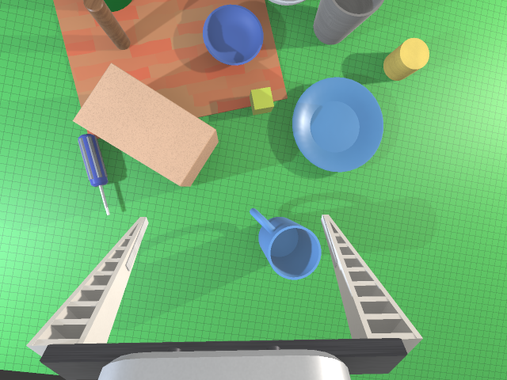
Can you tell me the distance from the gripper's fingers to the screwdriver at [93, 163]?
About 12 in.
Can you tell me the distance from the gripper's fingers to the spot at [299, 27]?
About 15 in.
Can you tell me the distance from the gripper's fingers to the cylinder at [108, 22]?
About 13 in.
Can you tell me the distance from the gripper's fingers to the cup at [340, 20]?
About 13 in.
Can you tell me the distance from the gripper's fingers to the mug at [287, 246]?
About 11 in.
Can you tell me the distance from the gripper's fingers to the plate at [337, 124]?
About 13 in.
